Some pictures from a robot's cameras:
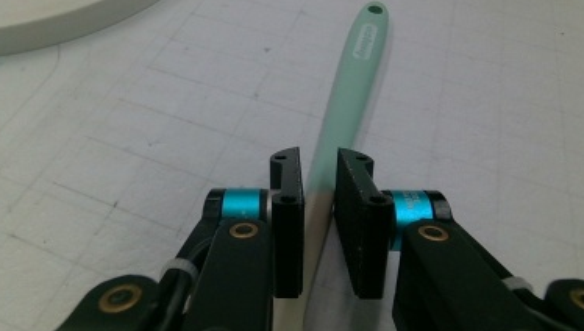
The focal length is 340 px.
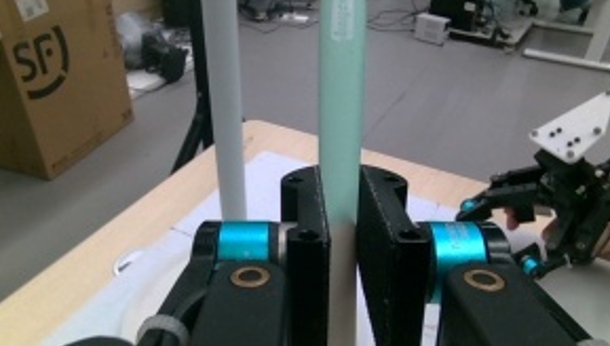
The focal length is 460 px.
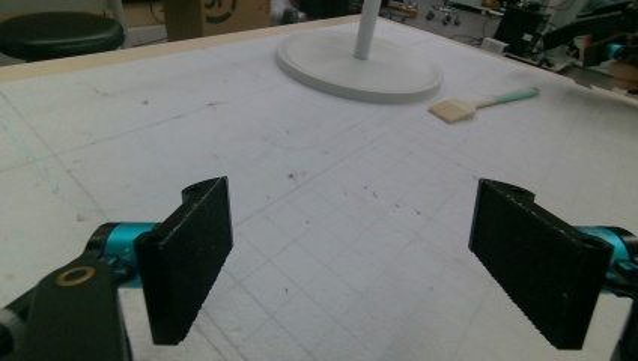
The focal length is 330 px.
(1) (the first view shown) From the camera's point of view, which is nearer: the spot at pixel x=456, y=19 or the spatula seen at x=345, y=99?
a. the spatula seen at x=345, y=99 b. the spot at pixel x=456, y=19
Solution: a
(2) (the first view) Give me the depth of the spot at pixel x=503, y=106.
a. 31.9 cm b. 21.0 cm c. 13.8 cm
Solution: c
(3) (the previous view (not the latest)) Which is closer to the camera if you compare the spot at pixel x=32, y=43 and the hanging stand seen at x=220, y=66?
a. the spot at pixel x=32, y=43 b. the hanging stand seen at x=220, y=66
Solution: b
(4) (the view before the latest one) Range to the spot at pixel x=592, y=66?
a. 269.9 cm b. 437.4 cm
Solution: a
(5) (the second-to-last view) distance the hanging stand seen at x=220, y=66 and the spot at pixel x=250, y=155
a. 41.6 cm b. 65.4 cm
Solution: a
